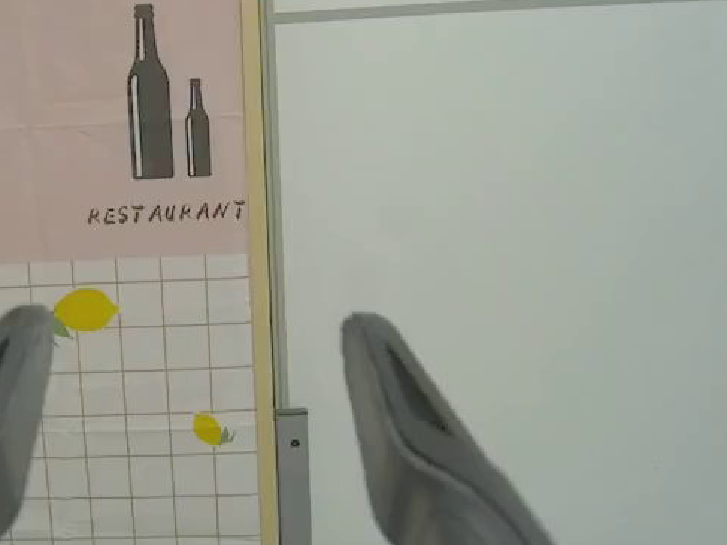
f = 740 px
Compute the depth of the spot at pixel (178, 293) in camera coordinates. 791 mm
Compute the depth of the spot at pixel (135, 409) in camera coordinates. 802 mm
Compute the depth of the spot at pixel (335, 129) in camera coordinates. 981 mm
Compute the depth of the spot at pixel (708, 527) in camera coordinates. 1162 mm
Compute the depth of the spot at pixel (566, 75) in camera coordinates. 1027 mm
Compute the depth of the spot at pixel (502, 330) in camera coordinates. 1063 mm
What's the length of the vector from the spot at pixel (566, 75) to the spot at pixel (708, 527)? 657 mm
